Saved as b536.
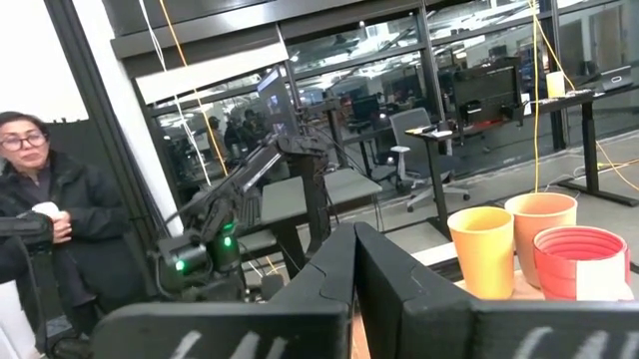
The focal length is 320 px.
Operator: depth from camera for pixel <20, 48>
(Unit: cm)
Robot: Pixel <20, 48> is at a depth of 247 cm.
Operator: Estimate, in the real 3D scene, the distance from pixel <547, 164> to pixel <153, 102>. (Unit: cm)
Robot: Pixel <153, 102> lies at a distance from pixel <547, 164> of about 456 cm.
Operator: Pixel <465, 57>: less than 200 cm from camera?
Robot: no
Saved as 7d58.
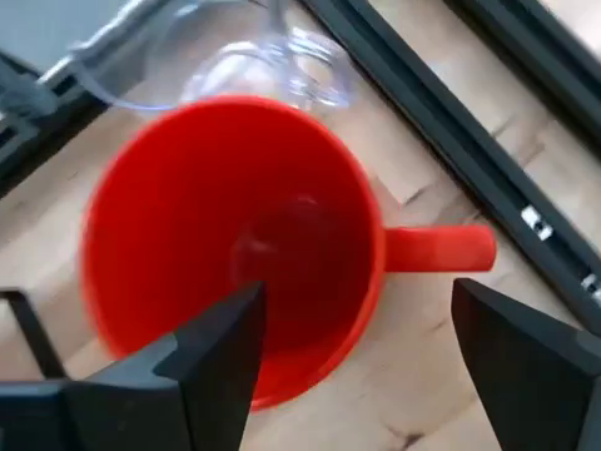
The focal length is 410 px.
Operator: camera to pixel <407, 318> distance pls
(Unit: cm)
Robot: Relative to the camera, pixel <407, 318> sits at a depth of 19 cm.
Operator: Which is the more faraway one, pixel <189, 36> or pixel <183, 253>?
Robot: Of the pair pixel <189, 36> and pixel <183, 253>, the one farther out is pixel <189, 36>.
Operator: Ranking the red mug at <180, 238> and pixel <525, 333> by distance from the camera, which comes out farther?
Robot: Of the red mug at <180, 238> and pixel <525, 333>, the one farther from the camera is the red mug at <180, 238>.
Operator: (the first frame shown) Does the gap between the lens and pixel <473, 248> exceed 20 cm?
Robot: yes
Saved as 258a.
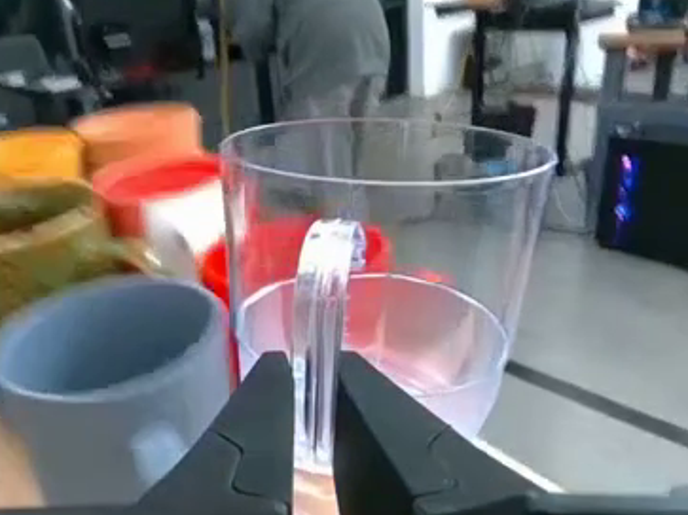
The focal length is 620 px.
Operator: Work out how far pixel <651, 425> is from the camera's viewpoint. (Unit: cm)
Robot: The distance between the camera and pixel <651, 425> comes out to 178 cm.
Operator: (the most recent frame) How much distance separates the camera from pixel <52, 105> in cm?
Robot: Pixel <52, 105> sits 237 cm from the camera.
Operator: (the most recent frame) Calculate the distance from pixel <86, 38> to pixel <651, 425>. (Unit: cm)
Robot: Pixel <651, 425> lies at a distance from pixel <86, 38> of about 217 cm.
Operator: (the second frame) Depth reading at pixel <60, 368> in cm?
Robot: Along the camera's viewing axis, pixel <60, 368> is 22 cm out.
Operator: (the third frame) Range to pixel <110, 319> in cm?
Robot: The distance between the camera and pixel <110, 319> comes out to 25 cm.
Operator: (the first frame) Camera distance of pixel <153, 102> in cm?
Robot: Pixel <153, 102> appears at a camera distance of 346 cm.
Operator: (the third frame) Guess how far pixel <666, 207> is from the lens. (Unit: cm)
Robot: The distance from the camera to pixel <666, 207> is 268 cm.
